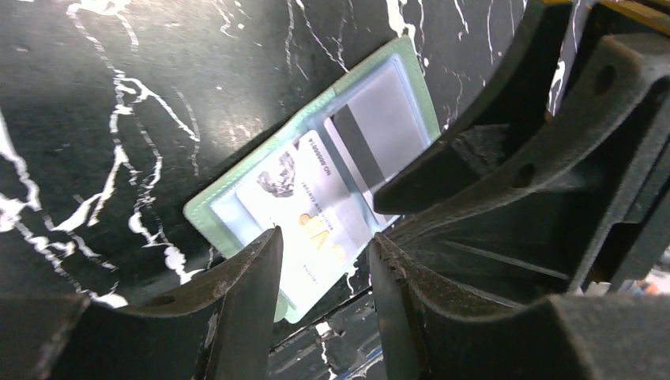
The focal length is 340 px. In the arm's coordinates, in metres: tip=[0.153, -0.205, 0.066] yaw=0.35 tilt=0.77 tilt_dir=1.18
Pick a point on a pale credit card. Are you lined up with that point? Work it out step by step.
Pale credit card: pixel (294, 195)
Spot straight below the gripper: (281, 204)
Error right in the image ≈ 0.008 m
Error up in the image ≈ 0.004 m
Image right, in the arm's axes = (cos(yaw), sin(yaw)) = (cos(0.35), sin(0.35)) = (0.939, 0.343)
Image up, in the arm's axes = (-sin(yaw), cos(yaw)) = (-0.343, 0.939)
Move = error right × image right + error up × image up = 0.008 × (0.939, 0.343) + 0.004 × (-0.343, 0.939) = (0.006, 0.007) m
Goal = tip + move = (0.153, -0.205) + (0.006, 0.007) = (0.159, -0.198) m
Distance to move = √(0.006² + 0.007²) = 0.009 m
Lined up (within 0.02 m)? 0.009 < 0.02, so yes
